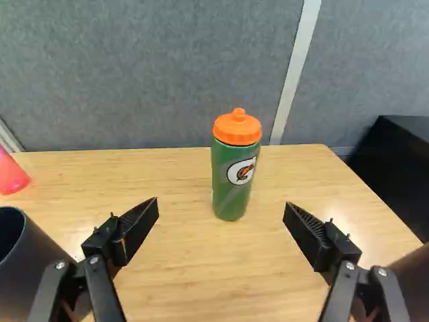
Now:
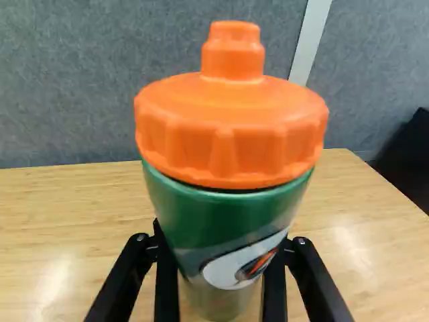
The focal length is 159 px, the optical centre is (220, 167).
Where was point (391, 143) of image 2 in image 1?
[361, 142]
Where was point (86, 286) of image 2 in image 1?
[168, 205]
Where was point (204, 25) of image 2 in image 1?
[229, 67]
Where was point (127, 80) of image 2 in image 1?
[181, 97]
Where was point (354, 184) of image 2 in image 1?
[321, 166]
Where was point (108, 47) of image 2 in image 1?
[173, 79]
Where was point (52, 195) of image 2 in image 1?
[133, 165]
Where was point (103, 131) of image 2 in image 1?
[160, 127]
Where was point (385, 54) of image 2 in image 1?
[347, 81]
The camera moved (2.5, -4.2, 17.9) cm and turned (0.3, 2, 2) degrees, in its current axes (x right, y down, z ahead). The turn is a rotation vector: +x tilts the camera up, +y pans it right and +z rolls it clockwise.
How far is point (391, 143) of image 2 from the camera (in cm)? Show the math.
Match in image 1: (361, 142)
Lens distortion: too large to triangulate
Depth by eye ~ 45.9 cm
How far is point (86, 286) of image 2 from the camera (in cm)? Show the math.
Match in image 1: (168, 205)
Lens distortion: too large to triangulate
Depth by eye ~ 17.4 cm
